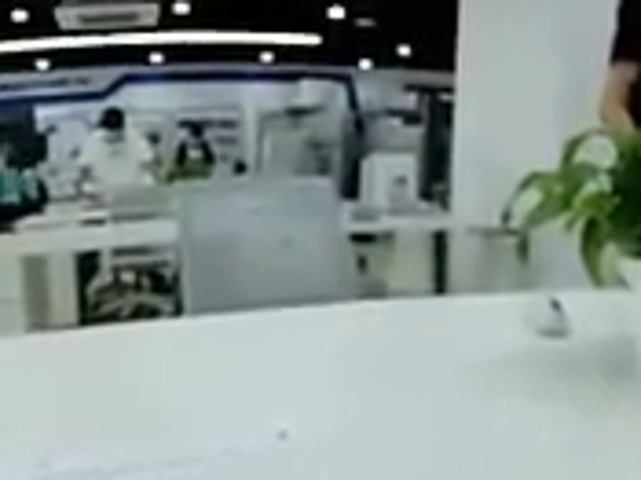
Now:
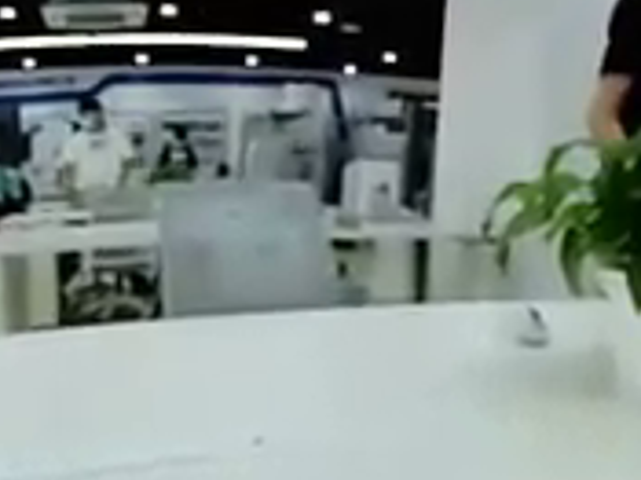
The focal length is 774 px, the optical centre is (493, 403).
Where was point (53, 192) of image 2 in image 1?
[70, 192]
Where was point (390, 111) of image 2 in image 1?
[405, 104]
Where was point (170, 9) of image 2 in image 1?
[183, 7]
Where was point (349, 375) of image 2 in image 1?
[372, 368]
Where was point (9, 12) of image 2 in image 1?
[21, 15]
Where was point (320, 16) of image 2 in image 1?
[334, 11]
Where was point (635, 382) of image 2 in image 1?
out of view
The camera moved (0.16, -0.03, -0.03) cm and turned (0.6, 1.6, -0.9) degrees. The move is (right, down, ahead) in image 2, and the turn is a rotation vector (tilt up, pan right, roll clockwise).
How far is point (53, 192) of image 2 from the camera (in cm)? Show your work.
Same point in image 1: (70, 192)
Lens distortion: too large to triangulate
Depth ≈ 448.3 cm
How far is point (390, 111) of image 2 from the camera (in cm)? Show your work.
Same point in image 1: (405, 104)
Lens distortion: too large to triangulate
Depth ≈ 511.8 cm
